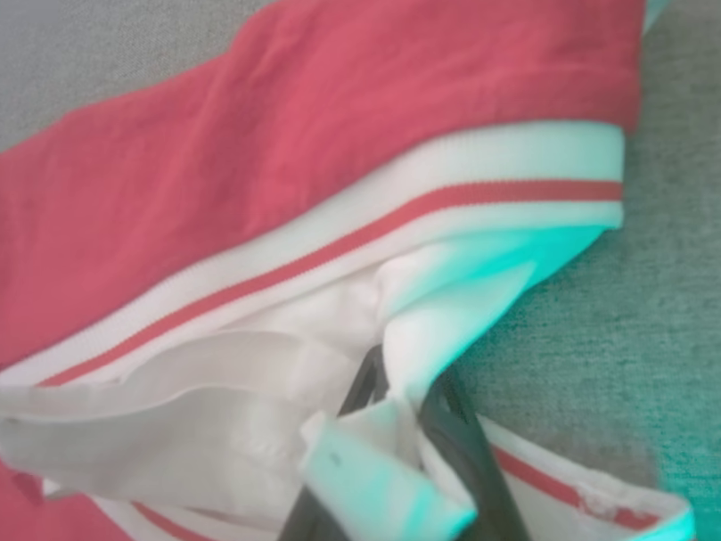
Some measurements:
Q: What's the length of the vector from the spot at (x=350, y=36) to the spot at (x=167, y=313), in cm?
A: A string stretched from the spot at (x=350, y=36) to the spot at (x=167, y=313) would measure 8.1 cm.
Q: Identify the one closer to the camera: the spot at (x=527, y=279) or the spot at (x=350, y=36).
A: Of the spot at (x=350, y=36) and the spot at (x=527, y=279), the one nearer the lens is the spot at (x=527, y=279).
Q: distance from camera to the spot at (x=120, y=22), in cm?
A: Seen from the camera, the spot at (x=120, y=22) lies at a depth of 19.7 cm.
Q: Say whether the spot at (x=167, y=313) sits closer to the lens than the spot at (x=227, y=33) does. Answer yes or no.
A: Yes
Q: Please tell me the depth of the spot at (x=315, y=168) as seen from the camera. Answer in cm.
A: In camera coordinates, the spot at (x=315, y=168) has a depth of 10.2 cm.
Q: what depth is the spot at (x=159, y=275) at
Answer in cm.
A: The spot at (x=159, y=275) has a depth from the camera of 12.0 cm.
